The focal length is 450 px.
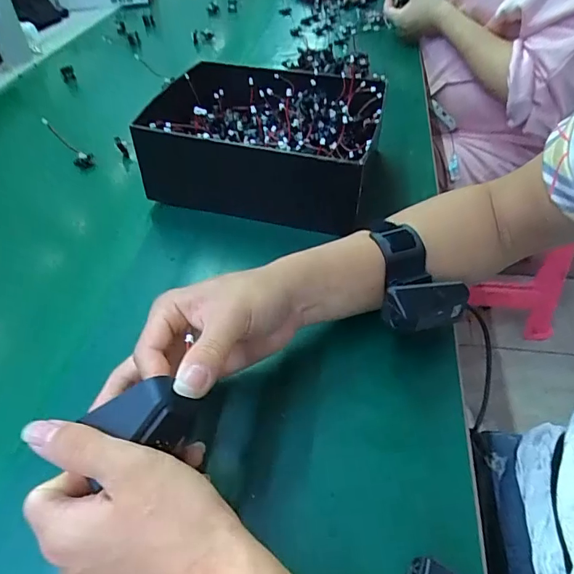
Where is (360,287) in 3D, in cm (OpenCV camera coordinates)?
(5.5, 0.0, 33.7)

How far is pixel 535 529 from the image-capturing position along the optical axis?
1.166 feet

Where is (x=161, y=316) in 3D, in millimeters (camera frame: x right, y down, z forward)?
(-78, 18, 281)

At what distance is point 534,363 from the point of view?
3.939ft

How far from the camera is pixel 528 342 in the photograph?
125.3 centimetres

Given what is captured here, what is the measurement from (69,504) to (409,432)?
220mm

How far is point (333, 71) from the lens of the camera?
76.1 cm

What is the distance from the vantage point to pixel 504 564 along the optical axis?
1.164ft

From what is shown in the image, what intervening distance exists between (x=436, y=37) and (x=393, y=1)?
0.321 feet

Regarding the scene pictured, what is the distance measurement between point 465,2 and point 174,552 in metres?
0.896

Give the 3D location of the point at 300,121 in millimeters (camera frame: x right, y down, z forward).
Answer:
(15, -176, 480)

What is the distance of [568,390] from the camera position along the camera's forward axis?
1.132m

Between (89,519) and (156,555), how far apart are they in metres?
0.034

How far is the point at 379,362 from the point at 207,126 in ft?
1.071

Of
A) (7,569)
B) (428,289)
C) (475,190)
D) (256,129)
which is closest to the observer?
(7,569)

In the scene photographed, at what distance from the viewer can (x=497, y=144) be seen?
33.05 inches

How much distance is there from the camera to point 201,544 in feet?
0.632

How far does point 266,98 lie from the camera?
50.4 centimetres

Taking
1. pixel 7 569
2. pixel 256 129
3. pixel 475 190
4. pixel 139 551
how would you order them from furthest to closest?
pixel 256 129
pixel 475 190
pixel 7 569
pixel 139 551

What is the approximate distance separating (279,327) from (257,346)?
0.063 feet

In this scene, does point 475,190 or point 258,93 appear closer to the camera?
point 475,190

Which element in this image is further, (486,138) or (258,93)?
(486,138)

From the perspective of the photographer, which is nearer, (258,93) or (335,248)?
(335,248)
